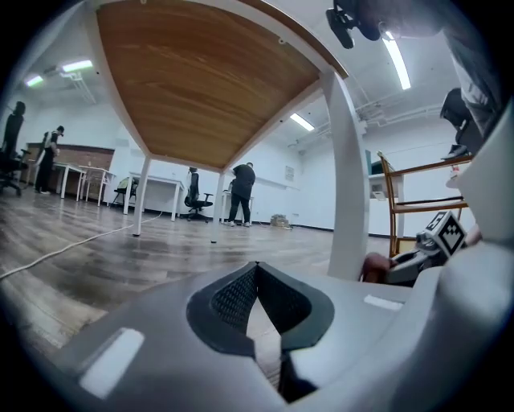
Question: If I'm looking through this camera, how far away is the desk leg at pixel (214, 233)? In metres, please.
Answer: 1.11

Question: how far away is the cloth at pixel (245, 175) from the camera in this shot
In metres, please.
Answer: 2.62

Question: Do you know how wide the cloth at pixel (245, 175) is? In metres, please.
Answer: 0.46

